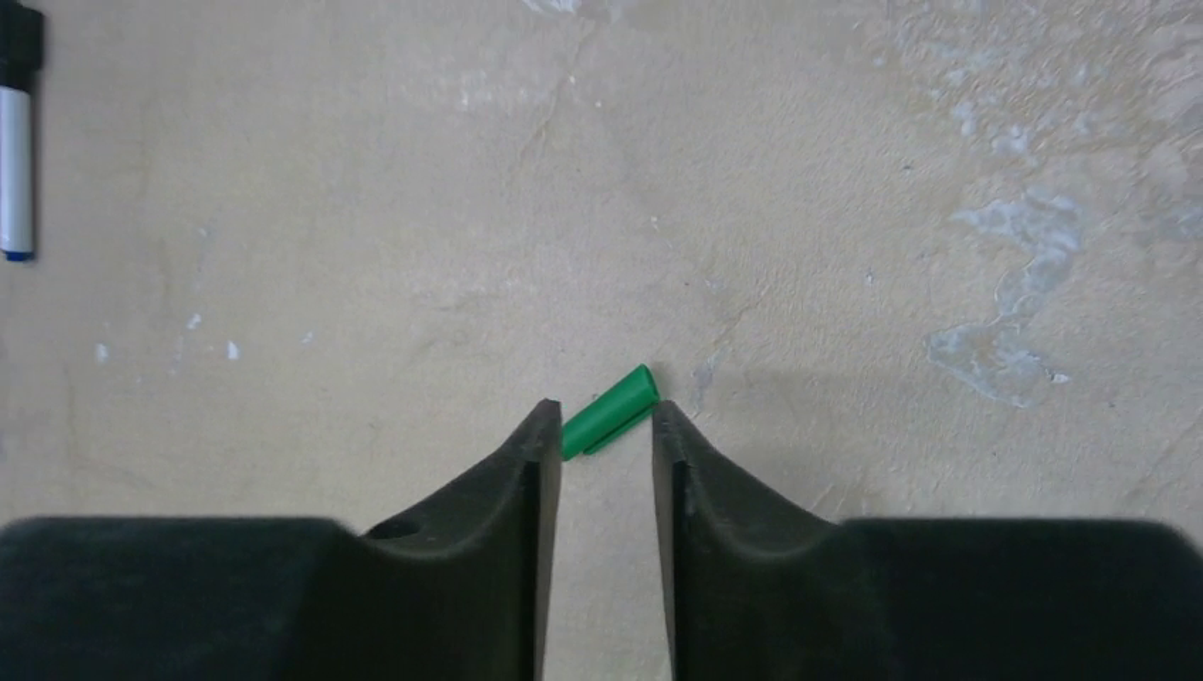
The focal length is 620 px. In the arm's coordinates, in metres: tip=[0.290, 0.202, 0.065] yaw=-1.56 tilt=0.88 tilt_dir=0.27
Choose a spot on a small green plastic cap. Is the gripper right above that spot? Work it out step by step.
Small green plastic cap: at (613, 409)
Going straight down, the gripper lands at: (650, 391)
Offset right in the picture ≈ -0.012 m
Offset up in the picture ≈ -0.006 m
Picture right, in the arm's axes = (cos(yaw), sin(yaw)) = (cos(-1.56), sin(-1.56)) = (0.011, -1.000)
Picture up, in the arm's axes = (-sin(yaw), cos(yaw)) = (1.000, 0.011)
Move = offset right × picture right + offset up × picture up = -0.012 × (0.011, -1.000) + (-0.006) × (1.000, 0.011) = (-0.006, 0.012) m
Target = tip + move = (0.290, 0.202) + (-0.006, 0.012) = (0.284, 0.214) m
Length of the move = √((-0.006)² + 0.012²) = 0.013 m
Lined up (within 0.02 m)? 0.013 < 0.02, so yes
